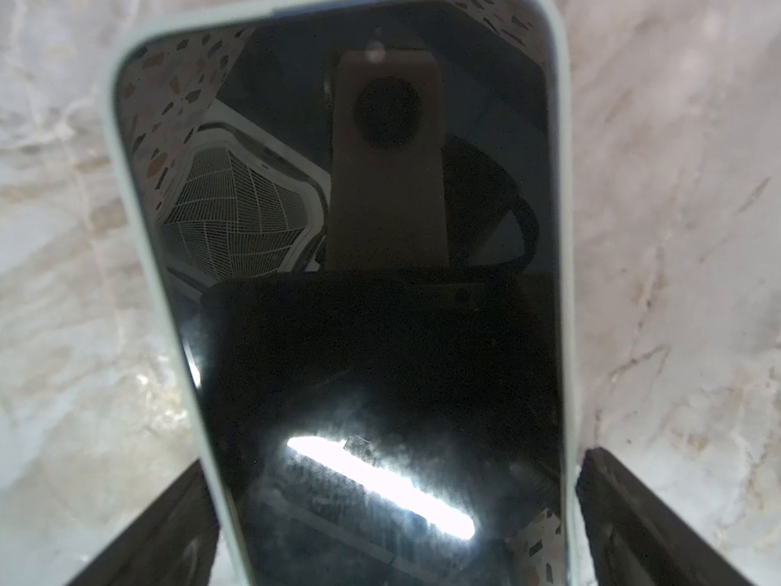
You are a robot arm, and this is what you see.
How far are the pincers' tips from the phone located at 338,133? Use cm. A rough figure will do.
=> roughly 7 cm
